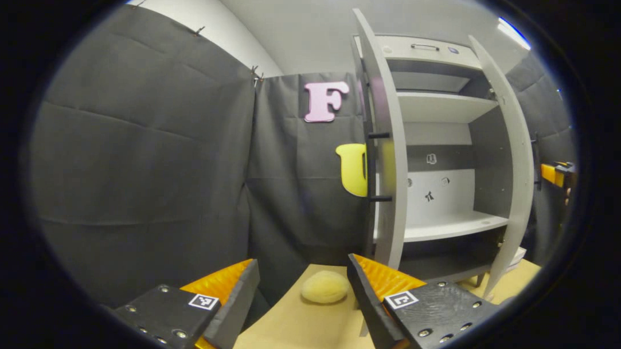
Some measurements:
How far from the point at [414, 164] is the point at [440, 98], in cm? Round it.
34 cm.
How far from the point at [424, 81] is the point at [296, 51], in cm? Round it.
248 cm.
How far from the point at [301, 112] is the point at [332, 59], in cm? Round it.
214 cm.
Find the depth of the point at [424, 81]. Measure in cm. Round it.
58 cm.
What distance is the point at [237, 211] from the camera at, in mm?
956 mm.
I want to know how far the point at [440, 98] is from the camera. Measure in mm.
448 mm.
